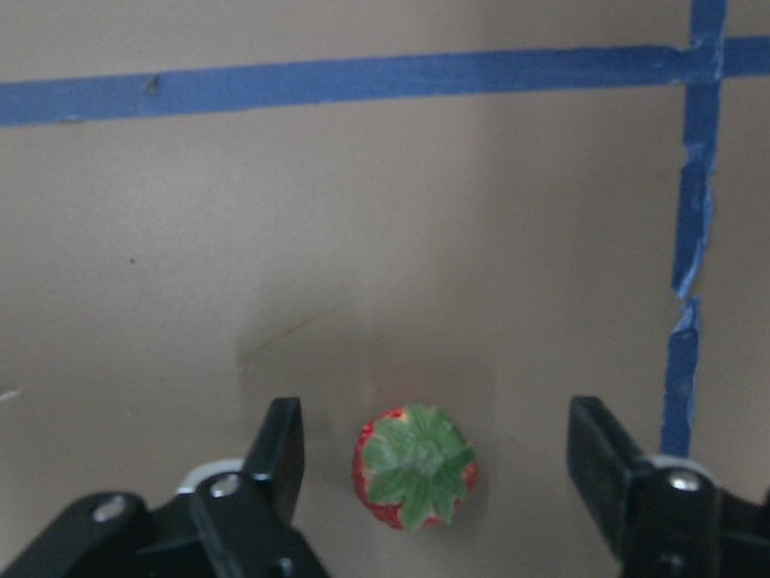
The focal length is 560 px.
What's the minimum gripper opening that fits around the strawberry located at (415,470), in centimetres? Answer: 3.3 cm
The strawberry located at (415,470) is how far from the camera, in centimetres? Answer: 14.8 cm
